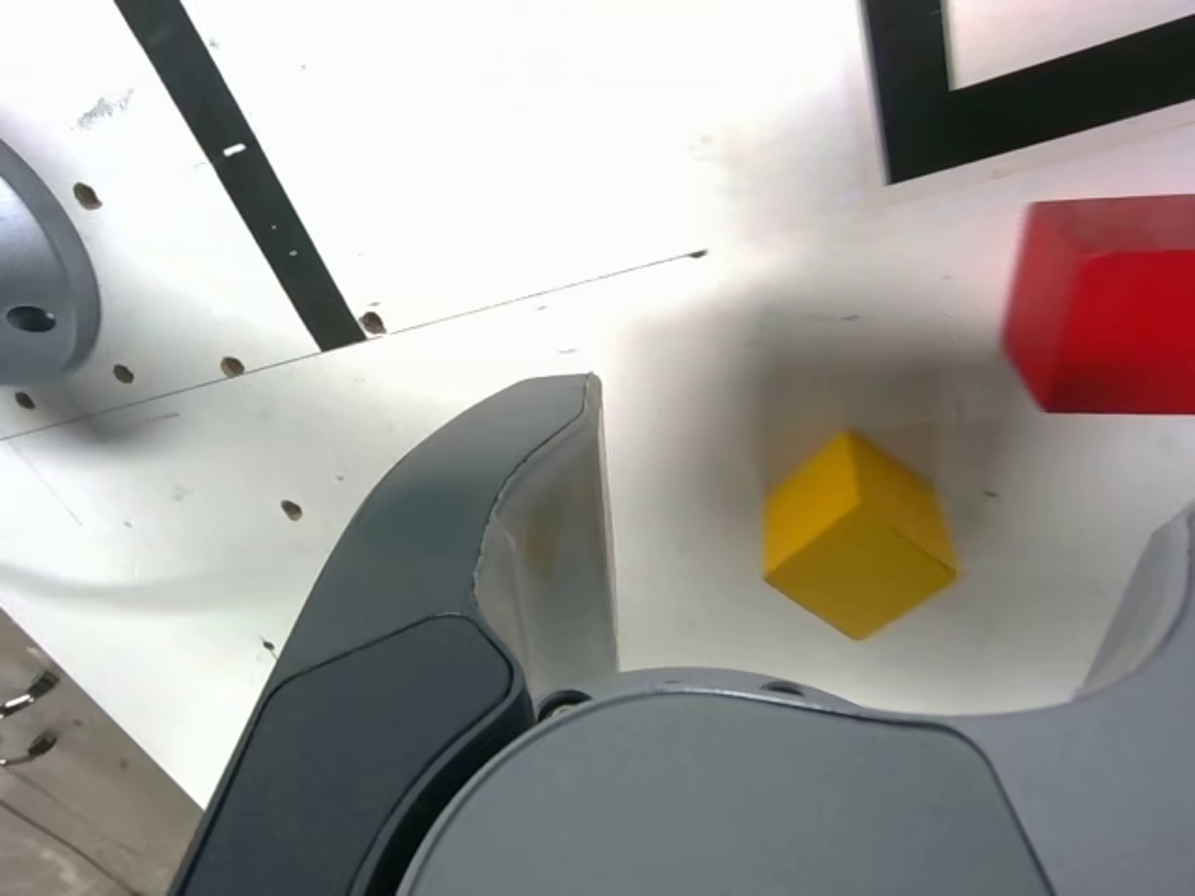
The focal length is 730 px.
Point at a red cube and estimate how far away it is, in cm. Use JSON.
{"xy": [1110, 307], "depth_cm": 15.8}
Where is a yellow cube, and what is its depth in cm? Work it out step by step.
Position in the image: (857, 536)
Edges: (794, 472), (912, 607)
Span in pixels = sqrt((912 - 794)^2 + (607 - 472)^2) = 179 px
Physical span ≈ 5.5 cm
Depth = focal length * physical span / span in pixels = 730 * 5.5 / 179 = 22.4 cm
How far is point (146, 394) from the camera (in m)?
0.286
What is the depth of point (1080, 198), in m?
0.183
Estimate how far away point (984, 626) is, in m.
0.266
